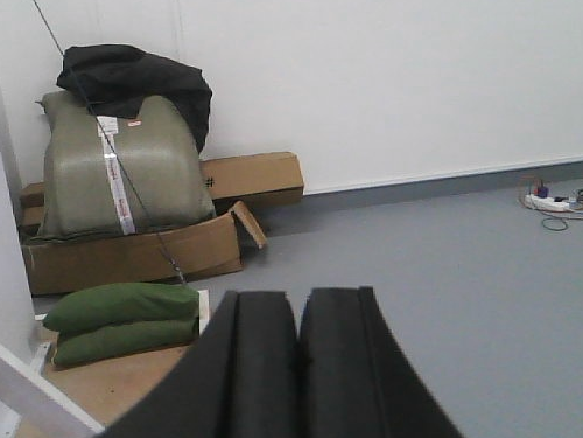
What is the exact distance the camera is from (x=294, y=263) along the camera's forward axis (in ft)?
7.78

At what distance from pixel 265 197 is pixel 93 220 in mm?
739

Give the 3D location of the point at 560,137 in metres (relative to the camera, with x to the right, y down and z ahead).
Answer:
(1.406, -0.428, 3.000)

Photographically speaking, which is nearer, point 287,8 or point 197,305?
point 197,305

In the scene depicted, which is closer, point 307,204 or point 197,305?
point 197,305

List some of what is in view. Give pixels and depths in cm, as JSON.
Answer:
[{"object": "grey-green bag", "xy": [130, 166], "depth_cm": 213.3}]

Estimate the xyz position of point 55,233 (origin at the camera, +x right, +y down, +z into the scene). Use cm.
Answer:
(-83.9, 4.8, 207.6)

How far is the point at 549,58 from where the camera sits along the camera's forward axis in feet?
9.29

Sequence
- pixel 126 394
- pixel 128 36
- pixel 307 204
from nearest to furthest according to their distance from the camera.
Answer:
pixel 126 394
pixel 128 36
pixel 307 204

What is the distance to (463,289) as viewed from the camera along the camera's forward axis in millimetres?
2071

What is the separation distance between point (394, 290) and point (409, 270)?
168mm

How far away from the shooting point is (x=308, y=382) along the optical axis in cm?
9.2

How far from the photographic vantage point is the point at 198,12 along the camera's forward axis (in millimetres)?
2477

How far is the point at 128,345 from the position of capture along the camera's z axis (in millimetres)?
1795

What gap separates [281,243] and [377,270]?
50.7cm

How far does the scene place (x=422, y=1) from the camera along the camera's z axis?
2620mm

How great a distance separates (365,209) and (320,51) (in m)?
0.81

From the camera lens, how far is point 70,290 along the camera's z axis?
2253 mm
